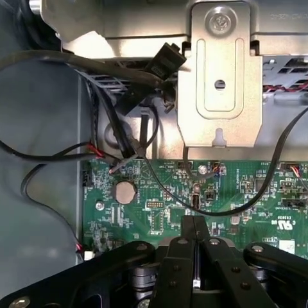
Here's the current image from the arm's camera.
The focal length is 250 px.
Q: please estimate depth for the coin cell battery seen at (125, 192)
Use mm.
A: Roughly 230 millimeters from the viewpoint.
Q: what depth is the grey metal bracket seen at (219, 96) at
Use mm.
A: Roughly 142 millimeters from the viewpoint.
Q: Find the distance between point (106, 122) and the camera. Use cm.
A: Close to 25.9 centimeters.
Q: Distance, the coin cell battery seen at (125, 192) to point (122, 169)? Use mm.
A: Close to 22 millimeters.
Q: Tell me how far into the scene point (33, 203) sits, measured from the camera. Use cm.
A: About 17.3 centimeters.
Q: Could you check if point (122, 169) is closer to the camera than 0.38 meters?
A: yes
